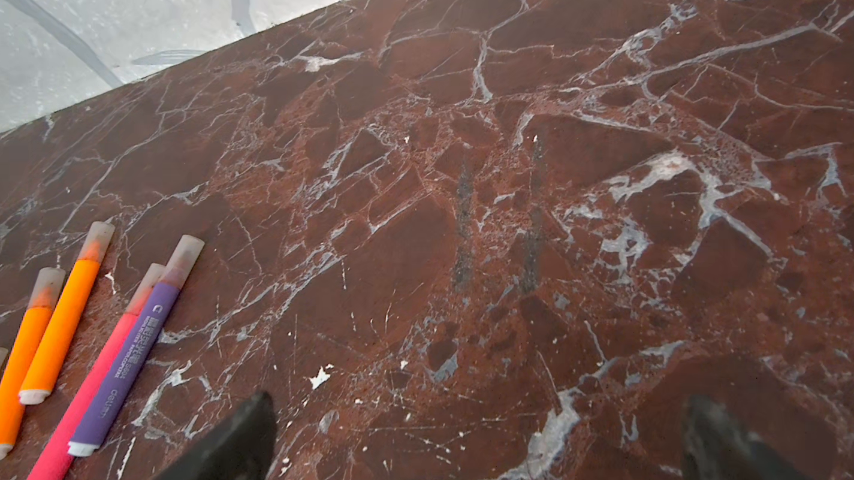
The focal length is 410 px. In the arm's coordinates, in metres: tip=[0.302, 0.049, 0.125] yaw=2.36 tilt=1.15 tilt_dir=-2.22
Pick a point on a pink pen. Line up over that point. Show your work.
Pink pen: at (54, 459)
Spot straight below the gripper: (544, 460)
Offset right in the image ≈ -0.287 m
Offset up in the image ≈ 0.010 m
Image right, in the arm's axes = (cos(yaw), sin(yaw)) = (cos(2.36), sin(2.36)) = (-0.710, 0.704)
Image up, in the arm's axes = (-sin(yaw), cos(yaw)) = (-0.704, -0.710)
Move = offset right × image right + offset up × image up = -0.287 × (-0.710, 0.704) + 0.010 × (-0.704, -0.710) = (0.197, -0.209) m
New position = tip + move = (0.302, 0.049) + (0.197, -0.209) = (0.499, -0.160) m
Length of the move = √(0.197² + (-0.209)²) = 0.287 m
Lined up already (within 0.02 m)? 0.287 ≥ 0.02, so no
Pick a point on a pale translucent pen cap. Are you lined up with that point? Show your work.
Pale translucent pen cap: at (186, 253)
Spot straight below the gripper: (544, 460)
Offset right in the image ≈ -0.251 m
Offset up in the image ≈ 0.131 m
Image right, in the arm's axes = (cos(yaw), sin(yaw)) = (cos(2.36), sin(2.36)) = (-0.710, 0.704)
Image up, in the arm's axes = (-sin(yaw), cos(yaw)) = (-0.704, -0.710)
Move = offset right × image right + offset up × image up = -0.251 × (-0.710, 0.704) + 0.131 × (-0.704, -0.710) = (0.086, -0.270) m
New position = tip + move = (0.302, 0.049) + (0.086, -0.270) = (0.388, -0.221) m
Length of the move = √(0.086² + (-0.270)²) = 0.283 m
Lined up (within 0.02 m)? 0.283 ≥ 0.02, so no
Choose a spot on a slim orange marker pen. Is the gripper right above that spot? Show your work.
Slim orange marker pen: at (42, 373)
Spot straight below the gripper: (544, 460)
Offset right in the image ≈ -0.336 m
Offset up in the image ≈ 0.058 m
Image right, in the arm's axes = (cos(yaw), sin(yaw)) = (cos(2.36), sin(2.36)) = (-0.710, 0.704)
Image up, in the arm's axes = (-sin(yaw), cos(yaw)) = (-0.704, -0.710)
Move = offset right × image right + offset up × image up = -0.336 × (-0.710, 0.704) + 0.058 × (-0.704, -0.710) = (0.198, -0.278) m
New position = tip + move = (0.302, 0.049) + (0.198, -0.278) = (0.500, -0.229) m
Length of the move = √(0.198² + (-0.278)²) = 0.341 m
Lined up (within 0.02 m)? 0.341 ≥ 0.02, so no
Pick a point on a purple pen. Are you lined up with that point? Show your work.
Purple pen: at (106, 405)
Spot straight below the gripper: (544, 460)
Offset right in the image ≈ -0.266 m
Offset up in the image ≈ 0.035 m
Image right, in the arm's axes = (cos(yaw), sin(yaw)) = (cos(2.36), sin(2.36)) = (-0.710, 0.704)
Image up, in the arm's axes = (-sin(yaw), cos(yaw)) = (-0.704, -0.710)
Move = offset right × image right + offset up × image up = -0.266 × (-0.710, 0.704) + 0.035 × (-0.704, -0.710) = (0.164, -0.212) m
New position = tip + move = (0.302, 0.049) + (0.164, -0.212) = (0.466, -0.163) m
Length of the move = √(0.164² + (-0.212)²) = 0.268 m
Lined up (within 0.02 m)? 0.268 ≥ 0.02, so no
